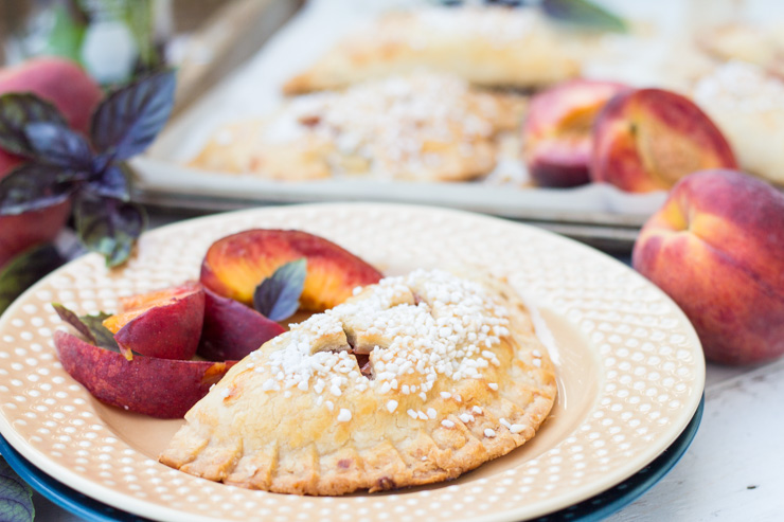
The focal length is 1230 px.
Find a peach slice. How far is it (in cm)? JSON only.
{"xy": [279, 250], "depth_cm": 45.3}
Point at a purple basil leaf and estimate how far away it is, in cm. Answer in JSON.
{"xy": [134, 115], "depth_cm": 52.0}
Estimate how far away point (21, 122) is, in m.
0.52
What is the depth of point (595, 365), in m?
0.42
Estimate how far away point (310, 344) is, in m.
0.40
